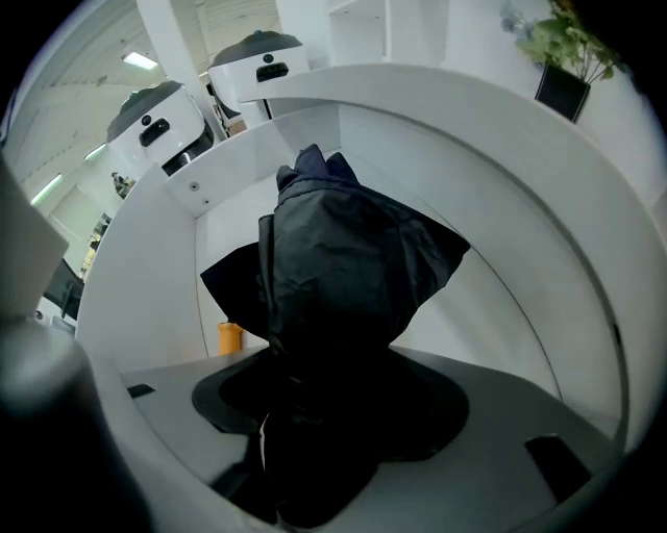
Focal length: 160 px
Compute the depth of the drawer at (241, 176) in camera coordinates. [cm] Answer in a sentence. The distance between the lens and the drawer at (241, 176) is 20.8 centimeters.
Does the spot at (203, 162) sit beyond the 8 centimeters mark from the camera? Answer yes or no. yes
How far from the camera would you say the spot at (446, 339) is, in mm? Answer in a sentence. The distance between the lens and the spot at (446, 339) is 115 millimeters.
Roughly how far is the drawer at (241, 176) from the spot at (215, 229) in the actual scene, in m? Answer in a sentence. distance from the drawer at (241, 176) to the spot at (215, 229) is roughly 0.092 meters
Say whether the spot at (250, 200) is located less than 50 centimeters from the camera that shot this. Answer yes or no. yes
